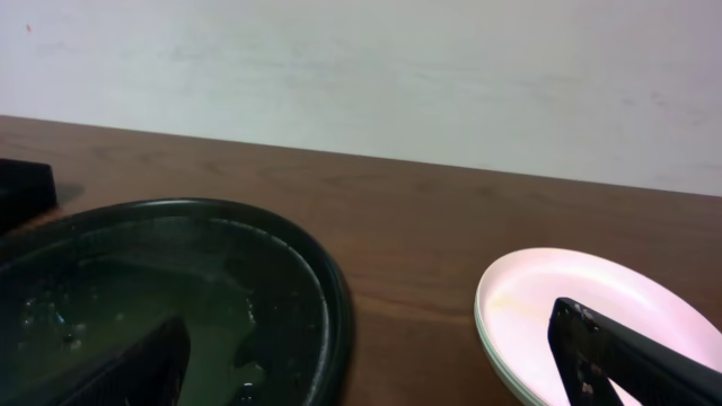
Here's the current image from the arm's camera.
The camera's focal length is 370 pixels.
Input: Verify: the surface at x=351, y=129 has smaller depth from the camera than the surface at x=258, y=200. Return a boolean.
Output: False
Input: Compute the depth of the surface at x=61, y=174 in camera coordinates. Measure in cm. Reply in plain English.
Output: The surface at x=61, y=174 sits about 51.3 centimetres away.
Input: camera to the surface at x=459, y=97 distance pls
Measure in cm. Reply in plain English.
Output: Looks like 54.6 centimetres.
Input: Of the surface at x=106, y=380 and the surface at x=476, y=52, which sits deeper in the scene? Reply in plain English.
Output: Probably the surface at x=476, y=52.
